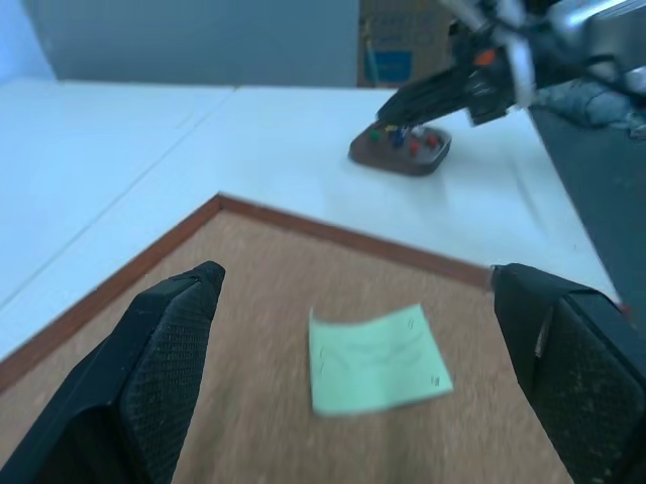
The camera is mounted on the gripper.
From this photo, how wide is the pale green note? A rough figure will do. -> 0.07 m
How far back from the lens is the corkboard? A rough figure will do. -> 0.17 m
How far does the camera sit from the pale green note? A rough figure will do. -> 0.20 m
